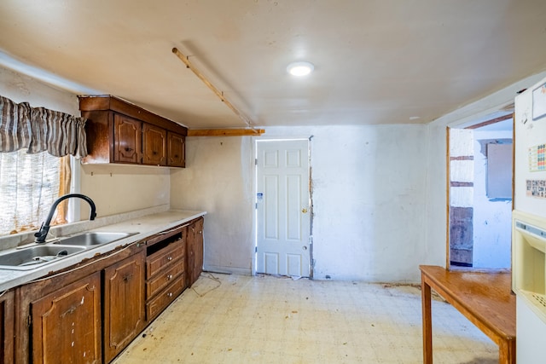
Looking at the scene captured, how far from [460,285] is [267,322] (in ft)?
5.57

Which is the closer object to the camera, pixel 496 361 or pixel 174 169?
pixel 496 361

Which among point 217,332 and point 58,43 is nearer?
point 58,43

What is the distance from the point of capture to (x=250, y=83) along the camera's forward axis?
72.3 inches

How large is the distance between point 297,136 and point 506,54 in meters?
2.25

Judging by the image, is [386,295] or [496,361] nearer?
[496,361]

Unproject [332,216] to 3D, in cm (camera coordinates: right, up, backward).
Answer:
(85, -50, -335)

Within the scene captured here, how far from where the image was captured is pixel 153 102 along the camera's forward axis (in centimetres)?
232

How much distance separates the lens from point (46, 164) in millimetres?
1981

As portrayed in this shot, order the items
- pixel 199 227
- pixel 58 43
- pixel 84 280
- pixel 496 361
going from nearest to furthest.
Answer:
pixel 58 43 < pixel 84 280 < pixel 496 361 < pixel 199 227

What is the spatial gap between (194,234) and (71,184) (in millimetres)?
1447

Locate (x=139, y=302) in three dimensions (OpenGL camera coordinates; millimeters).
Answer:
(-1188, -1070, -2080)

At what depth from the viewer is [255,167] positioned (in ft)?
11.5

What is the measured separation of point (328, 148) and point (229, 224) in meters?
1.85

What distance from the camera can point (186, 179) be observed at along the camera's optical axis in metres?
3.65

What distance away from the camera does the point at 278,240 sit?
3.48m

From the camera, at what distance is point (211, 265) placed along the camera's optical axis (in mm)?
3586

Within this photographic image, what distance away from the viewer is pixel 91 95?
7.00 ft

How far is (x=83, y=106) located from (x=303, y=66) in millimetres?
2076

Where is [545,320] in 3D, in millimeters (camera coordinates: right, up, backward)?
(919, -469, -788)

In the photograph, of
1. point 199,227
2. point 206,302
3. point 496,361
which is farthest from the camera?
point 199,227

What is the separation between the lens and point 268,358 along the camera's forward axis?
6.17ft

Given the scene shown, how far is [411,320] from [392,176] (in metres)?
1.74
